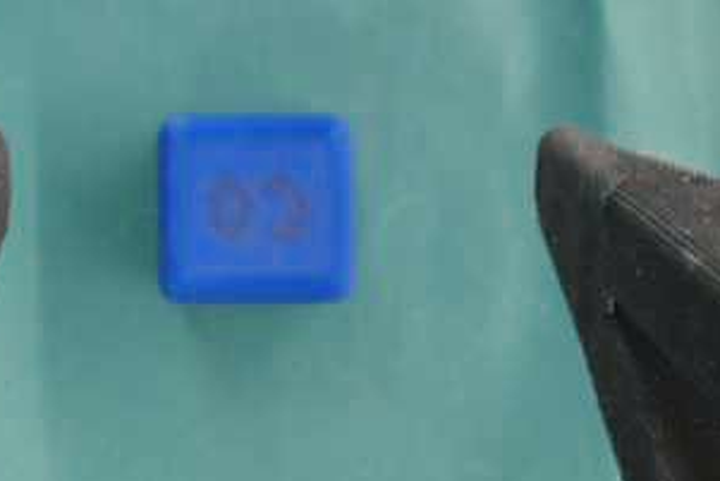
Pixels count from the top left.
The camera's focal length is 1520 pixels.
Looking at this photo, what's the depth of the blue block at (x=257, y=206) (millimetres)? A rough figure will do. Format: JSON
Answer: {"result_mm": 309}
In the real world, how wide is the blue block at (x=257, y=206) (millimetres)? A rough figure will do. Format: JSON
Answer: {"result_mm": 40}
